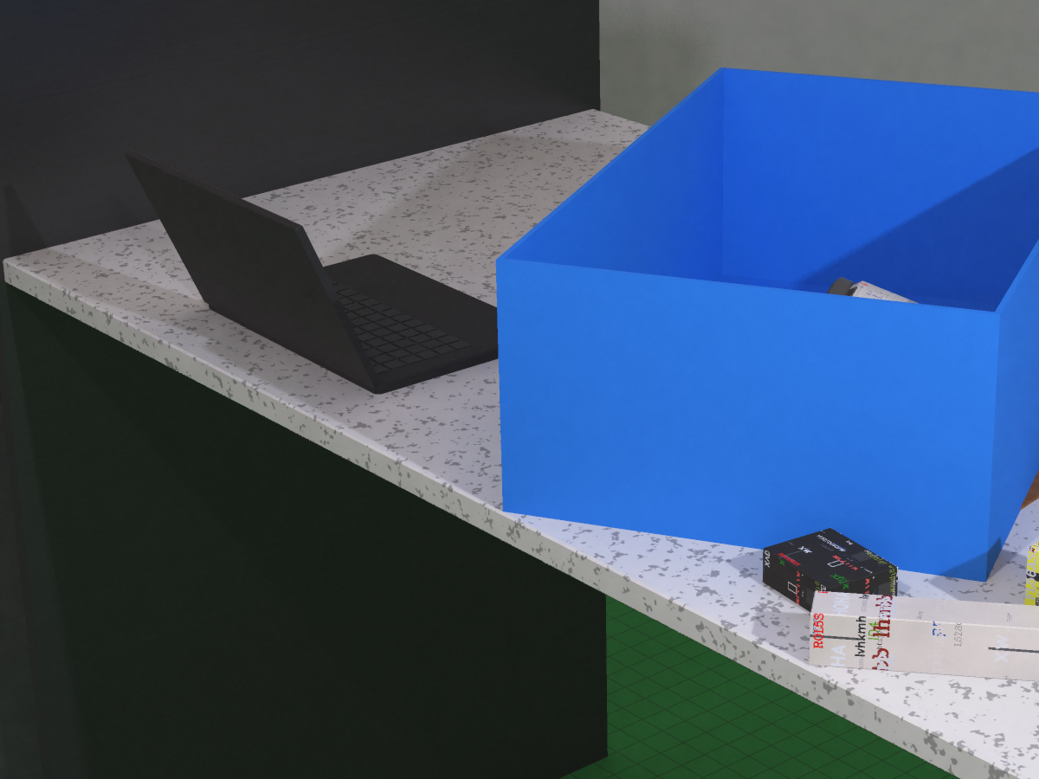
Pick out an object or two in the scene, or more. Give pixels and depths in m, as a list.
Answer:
- laptop (299,298): 2.306 m

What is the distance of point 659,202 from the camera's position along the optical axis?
235.5 centimetres

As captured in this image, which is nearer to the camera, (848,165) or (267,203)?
(848,165)

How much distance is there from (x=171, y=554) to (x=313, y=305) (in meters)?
0.741

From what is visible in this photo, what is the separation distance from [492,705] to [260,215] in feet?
4.161

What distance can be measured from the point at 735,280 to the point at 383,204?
1.536 feet

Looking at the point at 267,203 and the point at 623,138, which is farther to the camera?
the point at 623,138

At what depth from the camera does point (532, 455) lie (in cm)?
204.5

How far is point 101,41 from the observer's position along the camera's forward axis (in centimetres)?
268.9

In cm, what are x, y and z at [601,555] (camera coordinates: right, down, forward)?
(6.5, 13.1, 199.6)

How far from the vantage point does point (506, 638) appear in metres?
3.338

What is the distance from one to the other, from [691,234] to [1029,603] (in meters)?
0.725

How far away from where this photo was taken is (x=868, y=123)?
2465 mm

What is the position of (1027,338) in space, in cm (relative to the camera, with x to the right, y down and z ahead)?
(40.0, -4.0, 198.3)

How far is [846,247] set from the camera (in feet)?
8.272

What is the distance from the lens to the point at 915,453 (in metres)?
1.919

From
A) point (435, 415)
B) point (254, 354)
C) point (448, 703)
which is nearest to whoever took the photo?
point (435, 415)

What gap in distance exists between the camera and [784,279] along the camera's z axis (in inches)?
100.74
